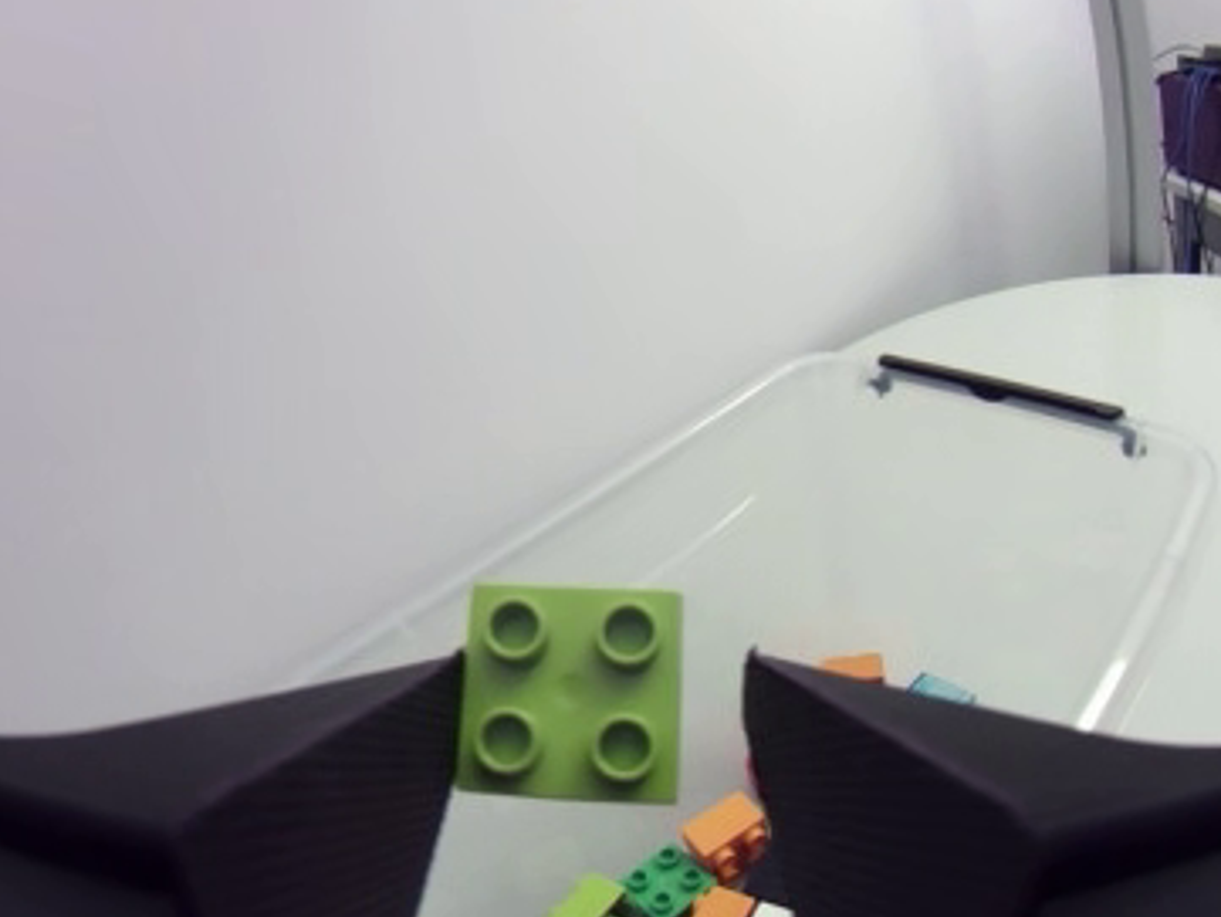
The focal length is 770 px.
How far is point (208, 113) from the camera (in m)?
0.365
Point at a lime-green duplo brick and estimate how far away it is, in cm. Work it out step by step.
Location: (573, 695)
Endpoints: (566, 800), (575, 590)
Apparent span = √((575 − 566)² + (800 − 590)²) = 210 px
Actual span ≈ 2.8 cm
Depth = focal length × actual span / apparent span = 770 × 2.8 / 210 = 10.3 cm
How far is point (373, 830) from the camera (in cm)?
6.9
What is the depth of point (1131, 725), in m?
0.299
